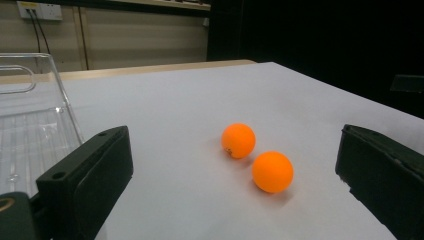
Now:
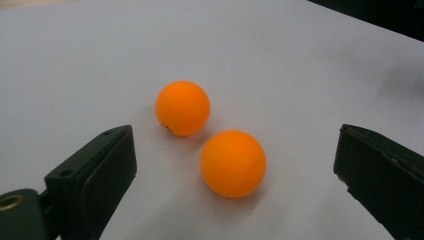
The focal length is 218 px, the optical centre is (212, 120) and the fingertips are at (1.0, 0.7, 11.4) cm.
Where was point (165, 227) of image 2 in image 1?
[229, 207]
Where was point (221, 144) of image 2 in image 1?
[267, 156]
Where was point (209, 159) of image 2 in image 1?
[258, 167]
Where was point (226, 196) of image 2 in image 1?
[267, 191]
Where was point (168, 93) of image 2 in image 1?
[230, 128]
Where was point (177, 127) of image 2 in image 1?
[236, 149]
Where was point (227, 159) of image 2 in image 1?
[271, 164]
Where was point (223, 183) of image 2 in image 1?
[268, 179]
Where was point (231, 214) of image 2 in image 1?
[270, 205]
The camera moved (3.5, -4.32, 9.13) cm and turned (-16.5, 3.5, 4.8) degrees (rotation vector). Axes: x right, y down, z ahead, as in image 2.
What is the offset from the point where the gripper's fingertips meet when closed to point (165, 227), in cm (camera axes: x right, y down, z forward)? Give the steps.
Same point in image 1: (229, 207)
Lens distortion: small
Corrected for the turn = (229, 207) rotated by (16.5, -3.5, -4.8) degrees = (219, 139)
Shift in y = 139 − 227 = -88 px
Pixels from centre = 139 − 120 = 19 px
Depth = (focal length × move down − pixels from centre × move ahead) / shift = (218 × (-4.32) − 19 × 9.13) / (-88) = (-941.76 − 173.47) / (-88) = -1115.23 / (-88) = 12.7 cm
Right of the camera = (x − centre x) × depth / focal length = (165 − 212) × 12.7 / 218 = -2.7 cm
Down from the camera = (y − centre y) × depth / focal length = (227 − 120) × 12.7 / 218 = 6.2 cm
From the fingertips = (right, down, depth) − fingertips = (-2.7, 6.2, 12.7) − (1.0, 0.7, 11.4) = (-3.7, 5.5, 1.3) cm
Between the fingers? no
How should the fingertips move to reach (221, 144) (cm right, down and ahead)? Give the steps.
Same point in image 1: (267, 156)
Lens distortion: small
Corrected for the turn = (267, 156) rotated by (16.5, -3.5, -4.8) degrees = (253, 89)
Shift in y = 89 − 144 = -55 px
Pixels from centre = 89 − 120 = -31 px
Depth = (focal length × move down − pixels from centre × move ahead) / shift = (218 × (-4.32) − (-31) × 9.13) / (-55) = (-941.76 − (-283.03)) / (-55) = -658.73 / (-55) = 12.0 cm
Right of the camera = (x − centre x) × depth / focal length = (221 − 212) × 12.0 / 218 = 0.5 cm
Down from the camera = (y − centre y) × depth / focal length = (144 − 120) × 12.0 / 218 = 1.3 cm
From the fingertips = (right, down, depth) − fingertips = (0.5, 1.3, 12.0) − (1.0, 0.7, 11.4) = (-0.5, 0.6, 0.6) cm
Between the fingers? yes
